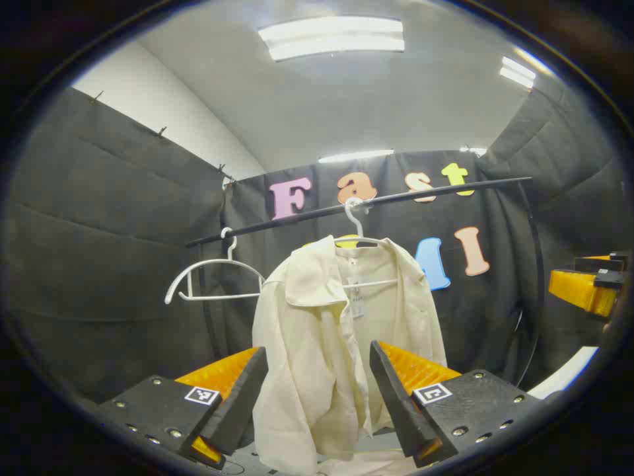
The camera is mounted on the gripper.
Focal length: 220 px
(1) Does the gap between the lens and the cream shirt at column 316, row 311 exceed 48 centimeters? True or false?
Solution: false
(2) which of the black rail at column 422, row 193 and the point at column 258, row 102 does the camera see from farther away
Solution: the point at column 258, row 102
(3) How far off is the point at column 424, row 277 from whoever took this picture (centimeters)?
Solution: 42 centimeters
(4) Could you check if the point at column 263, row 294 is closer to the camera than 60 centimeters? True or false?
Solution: true
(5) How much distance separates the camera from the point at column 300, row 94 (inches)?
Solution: 76 inches
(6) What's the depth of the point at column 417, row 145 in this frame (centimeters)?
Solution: 254 centimeters
